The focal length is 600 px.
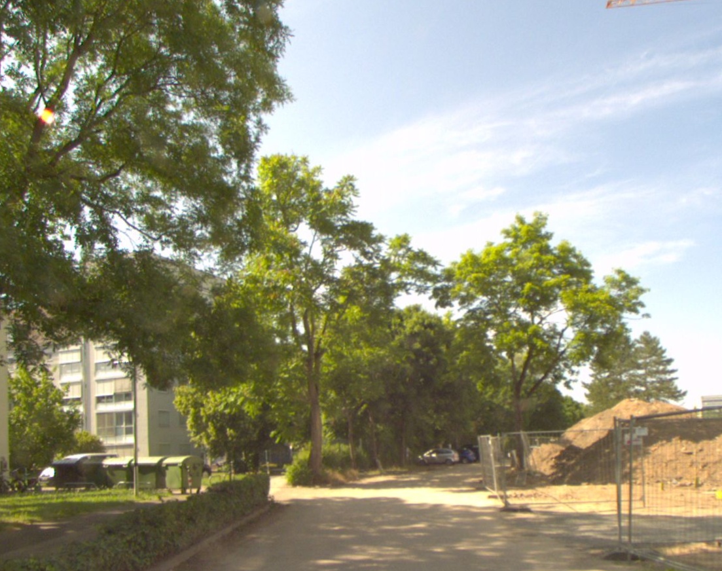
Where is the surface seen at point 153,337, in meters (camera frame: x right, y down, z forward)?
(-3.01, 0.76, 8.80)

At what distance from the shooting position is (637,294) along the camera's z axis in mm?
24380

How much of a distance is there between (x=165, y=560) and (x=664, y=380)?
81.8 meters

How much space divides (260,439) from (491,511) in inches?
1077

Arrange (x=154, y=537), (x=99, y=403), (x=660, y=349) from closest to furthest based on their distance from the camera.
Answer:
1. (x=154, y=537)
2. (x=99, y=403)
3. (x=660, y=349)

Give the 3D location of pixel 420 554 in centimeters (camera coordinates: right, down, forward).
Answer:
(100, 437, 914)

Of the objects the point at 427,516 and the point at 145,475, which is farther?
the point at 145,475

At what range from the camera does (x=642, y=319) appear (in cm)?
2450

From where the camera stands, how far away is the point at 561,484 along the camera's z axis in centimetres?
2315

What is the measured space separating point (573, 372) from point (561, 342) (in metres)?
3.12

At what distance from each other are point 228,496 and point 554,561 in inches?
264

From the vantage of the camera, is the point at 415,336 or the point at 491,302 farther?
the point at 415,336

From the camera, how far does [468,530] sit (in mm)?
11767

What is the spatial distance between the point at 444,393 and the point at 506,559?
30417mm

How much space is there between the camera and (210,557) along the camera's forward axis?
8.81 meters

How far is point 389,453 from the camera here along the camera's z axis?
149ft

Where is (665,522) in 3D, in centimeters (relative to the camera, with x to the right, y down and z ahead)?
(682, 516, 1234)

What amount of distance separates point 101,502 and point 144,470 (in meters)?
4.87

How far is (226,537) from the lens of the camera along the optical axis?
34.1ft

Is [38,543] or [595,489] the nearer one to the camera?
[38,543]

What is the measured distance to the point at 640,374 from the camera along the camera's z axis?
78.0 metres

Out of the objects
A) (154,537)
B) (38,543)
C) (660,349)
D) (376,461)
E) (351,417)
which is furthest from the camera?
(660,349)

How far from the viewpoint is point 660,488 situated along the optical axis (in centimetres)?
1889
